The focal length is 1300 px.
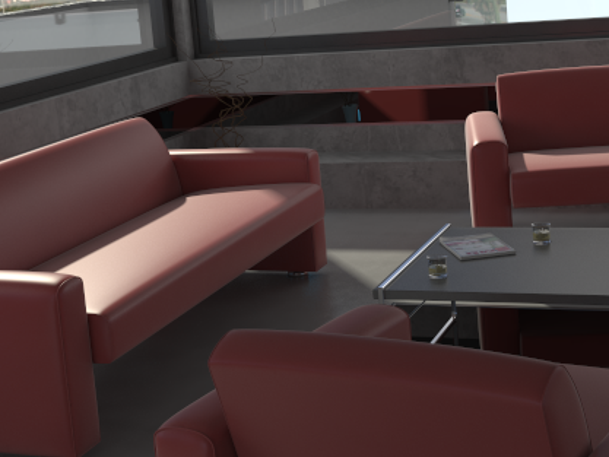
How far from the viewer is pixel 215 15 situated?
8972mm

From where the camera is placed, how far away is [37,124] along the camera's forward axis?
23.5 ft

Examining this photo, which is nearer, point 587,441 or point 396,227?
point 587,441

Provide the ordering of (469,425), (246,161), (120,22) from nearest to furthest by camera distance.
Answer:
(469,425), (246,161), (120,22)

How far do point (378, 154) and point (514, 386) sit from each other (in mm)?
5955

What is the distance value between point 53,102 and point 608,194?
3111 millimetres

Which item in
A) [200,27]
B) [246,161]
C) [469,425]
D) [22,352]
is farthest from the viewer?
[200,27]

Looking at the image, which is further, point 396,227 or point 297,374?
point 396,227

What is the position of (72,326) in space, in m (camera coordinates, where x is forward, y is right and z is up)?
(4.47, -0.80, -0.33)

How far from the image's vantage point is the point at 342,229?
25.5ft

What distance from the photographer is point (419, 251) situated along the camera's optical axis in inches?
211

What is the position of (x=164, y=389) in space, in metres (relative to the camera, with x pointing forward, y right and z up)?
(5.29, -0.57, -0.65)

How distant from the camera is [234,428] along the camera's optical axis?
302cm

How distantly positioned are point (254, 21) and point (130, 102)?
1.22 meters

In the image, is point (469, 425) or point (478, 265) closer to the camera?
point (469, 425)

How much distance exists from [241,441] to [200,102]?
6.11 meters

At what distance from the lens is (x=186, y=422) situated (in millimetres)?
3053

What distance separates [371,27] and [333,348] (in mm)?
5997

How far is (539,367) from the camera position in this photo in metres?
2.61

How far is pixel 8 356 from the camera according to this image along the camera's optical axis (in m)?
4.51

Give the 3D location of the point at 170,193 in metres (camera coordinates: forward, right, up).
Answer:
(6.73, -0.70, 0.18)

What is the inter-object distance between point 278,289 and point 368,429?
3.80 metres

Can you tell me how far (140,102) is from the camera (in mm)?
8292
